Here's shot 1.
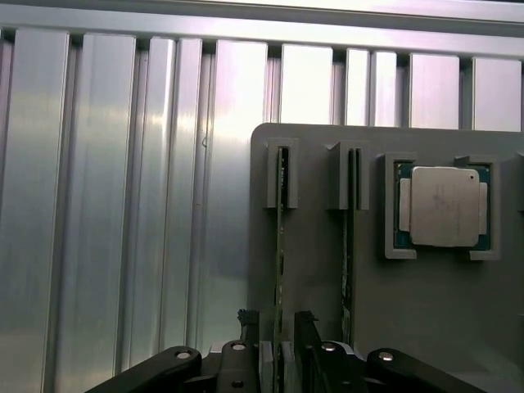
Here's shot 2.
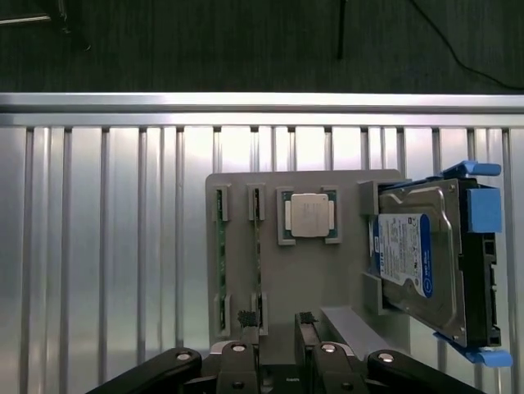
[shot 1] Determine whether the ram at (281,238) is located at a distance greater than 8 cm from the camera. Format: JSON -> {"value": true}
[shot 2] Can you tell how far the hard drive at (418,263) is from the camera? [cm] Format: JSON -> {"value_cm": 23.6}
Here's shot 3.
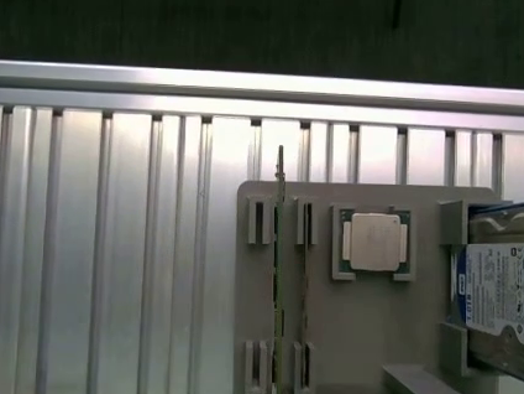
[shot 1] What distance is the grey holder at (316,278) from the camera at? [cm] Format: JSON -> {"value_cm": 18.1}
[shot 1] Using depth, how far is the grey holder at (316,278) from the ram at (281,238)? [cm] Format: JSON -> {"value_cm": 3.7}
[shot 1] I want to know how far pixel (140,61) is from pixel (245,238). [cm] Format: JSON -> {"value_cm": 12.5}
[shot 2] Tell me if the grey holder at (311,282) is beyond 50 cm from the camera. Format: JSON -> {"value": false}
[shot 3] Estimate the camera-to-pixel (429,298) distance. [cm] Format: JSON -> {"value_cm": 38.1}
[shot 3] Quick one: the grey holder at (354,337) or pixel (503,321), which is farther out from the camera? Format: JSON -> {"value": "grey holder at (354,337)"}
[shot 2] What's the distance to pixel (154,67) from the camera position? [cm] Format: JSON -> {"value_cm": 119.0}
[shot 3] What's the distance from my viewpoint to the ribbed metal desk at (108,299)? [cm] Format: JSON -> {"value_cm": 37.5}
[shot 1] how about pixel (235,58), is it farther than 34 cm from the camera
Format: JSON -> {"value": false}
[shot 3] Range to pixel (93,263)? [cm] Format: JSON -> {"value_cm": 37.7}
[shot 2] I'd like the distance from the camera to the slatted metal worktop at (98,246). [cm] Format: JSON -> {"value_cm": 33.5}
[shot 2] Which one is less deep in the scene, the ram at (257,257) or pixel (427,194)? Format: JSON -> {"value": "pixel (427,194)"}
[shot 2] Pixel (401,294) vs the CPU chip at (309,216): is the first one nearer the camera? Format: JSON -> {"value": true}
